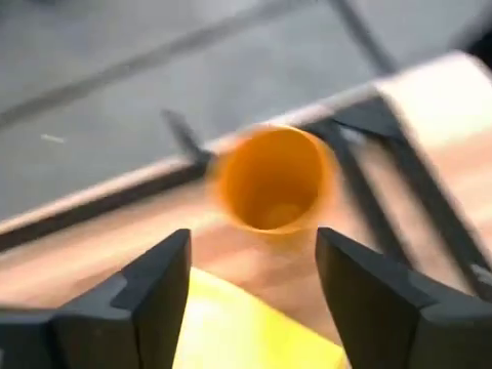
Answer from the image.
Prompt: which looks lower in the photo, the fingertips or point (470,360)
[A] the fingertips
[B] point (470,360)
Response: [B]

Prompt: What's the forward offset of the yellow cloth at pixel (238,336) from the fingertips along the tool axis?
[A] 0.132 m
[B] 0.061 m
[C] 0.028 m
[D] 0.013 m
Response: [A]

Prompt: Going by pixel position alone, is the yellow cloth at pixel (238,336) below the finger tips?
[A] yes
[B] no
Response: [A]

